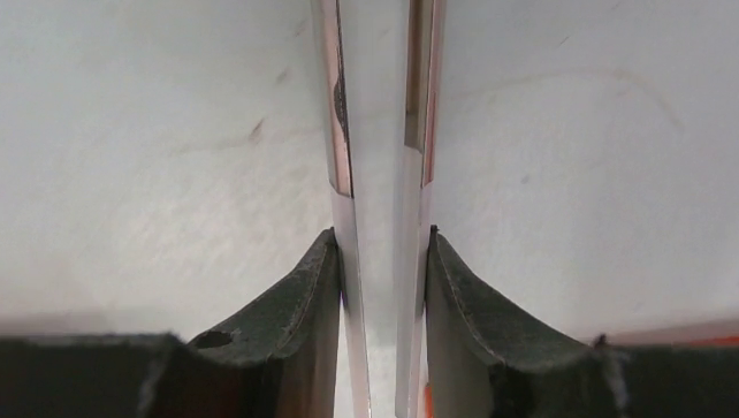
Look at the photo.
The surface at <380, 263> and the surface at <83, 278> differ in depth, and the closer of them is the surface at <380, 263>.
In this photo, of the surface at <315, 350> and the surface at <608, 225>, the one closer to the camera is the surface at <315, 350>.
Seen from the camera, the surface at <652, 232> lies at a depth of 19 centimeters.
The surface at <83, 278> and the surface at <192, 160> are 7 centimeters apart.
The distance from the camera to the surface at <275, 195> comes out to 17 centimeters.
The range from the camera to the surface at <192, 160> is 16 centimeters.
From the surface at <652, 232> to the surface at <608, 225> it is 2 centimeters.
